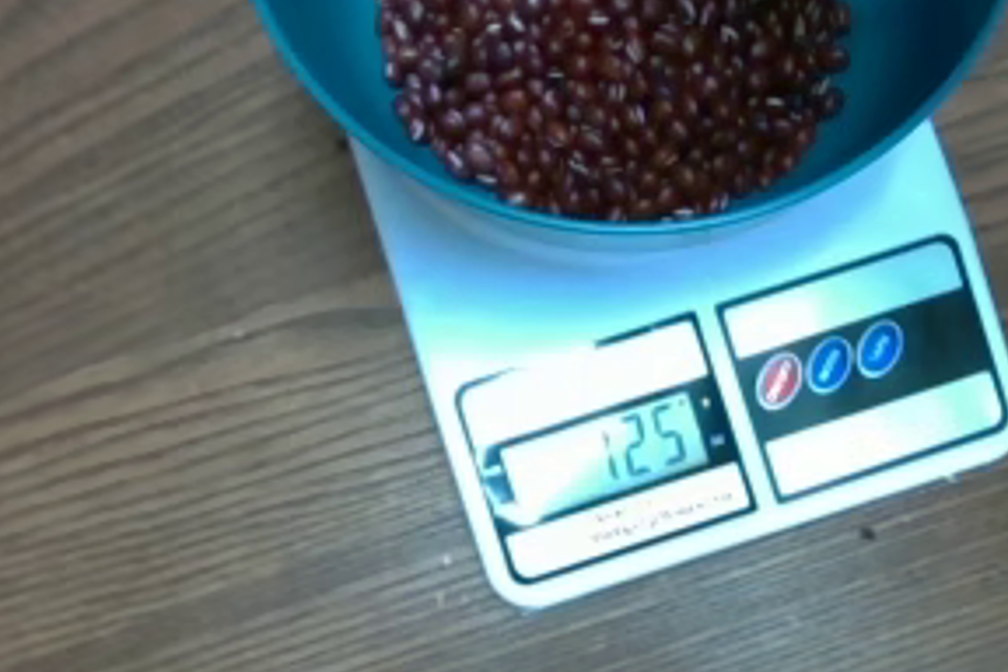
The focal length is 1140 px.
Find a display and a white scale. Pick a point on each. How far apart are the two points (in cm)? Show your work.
Display: at (631, 449), depth ≈ 30.3 cm
White scale: at (701, 386), depth ≈ 30.4 cm
Offset across the image ≈ 2.5 cm
Depth offset = 30.4 - 30.3 = 0.1 cm
Total distance = sqrt(offset across the image^2 + depth offset^2) = sqrt(2.5^2 + 0.1^2) = 2.5 cm
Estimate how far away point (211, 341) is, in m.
0.322
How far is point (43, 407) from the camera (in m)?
0.319
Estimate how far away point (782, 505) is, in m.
0.305
